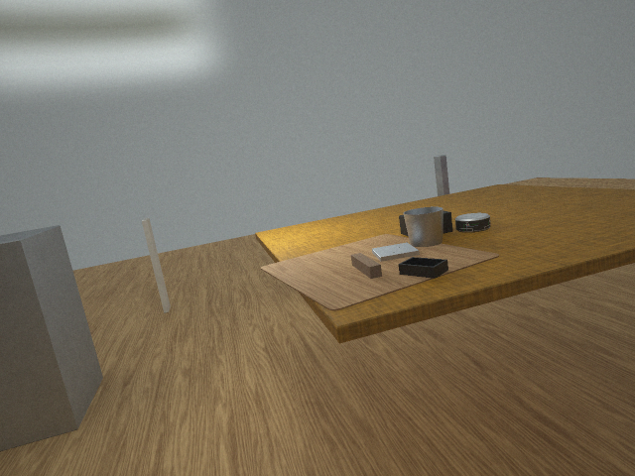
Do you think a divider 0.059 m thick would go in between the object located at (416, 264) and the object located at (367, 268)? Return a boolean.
false

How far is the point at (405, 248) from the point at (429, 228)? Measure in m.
0.074

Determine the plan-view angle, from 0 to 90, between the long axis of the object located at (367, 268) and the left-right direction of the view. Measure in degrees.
77

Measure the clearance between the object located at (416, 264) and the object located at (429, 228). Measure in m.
0.151

